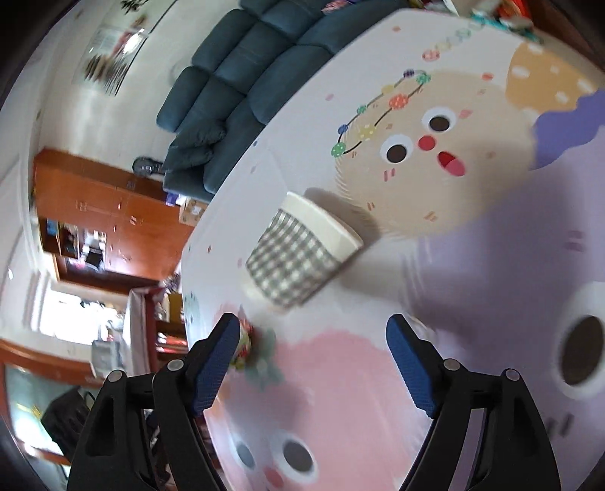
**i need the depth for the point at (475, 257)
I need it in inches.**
About 4.6 inches.

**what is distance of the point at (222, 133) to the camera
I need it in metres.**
Its depth is about 1.341 metres.

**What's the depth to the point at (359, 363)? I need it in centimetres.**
Approximately 15.3 centimetres.

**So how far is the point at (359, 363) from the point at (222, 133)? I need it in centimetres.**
roughly 164.1 centimetres

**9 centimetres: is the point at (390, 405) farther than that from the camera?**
yes

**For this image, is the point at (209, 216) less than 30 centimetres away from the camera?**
no

